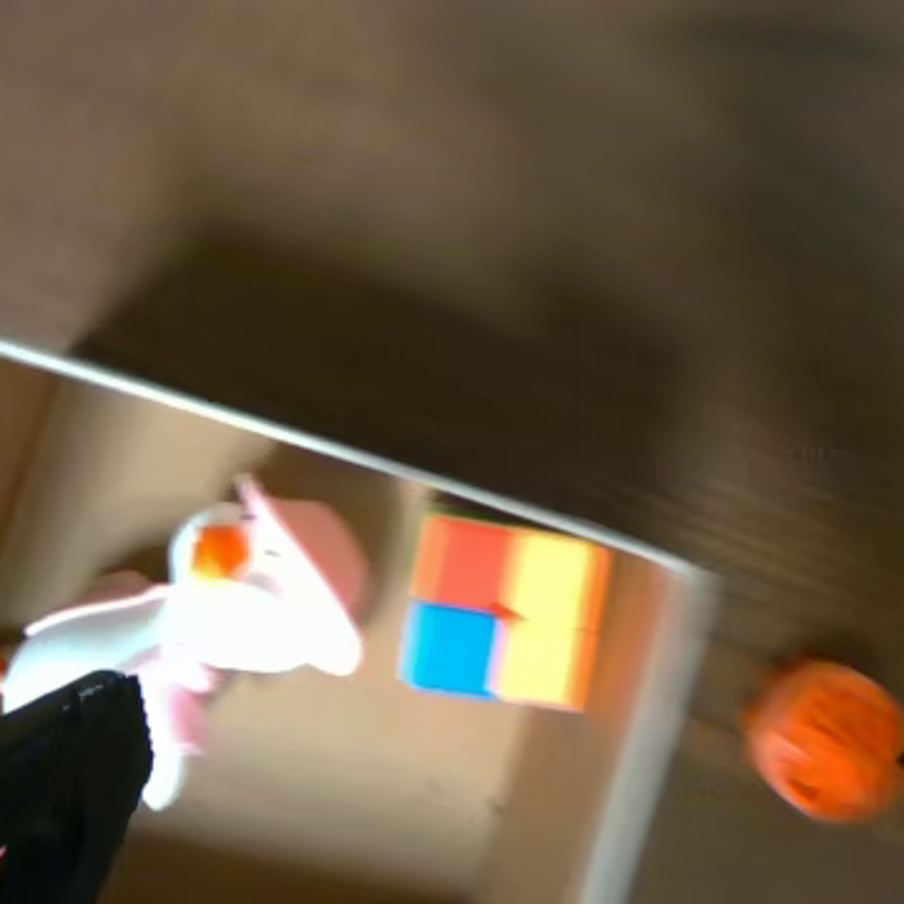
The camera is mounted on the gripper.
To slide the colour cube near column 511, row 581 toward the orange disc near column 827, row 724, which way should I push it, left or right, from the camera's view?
right
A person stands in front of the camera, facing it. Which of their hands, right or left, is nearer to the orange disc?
left
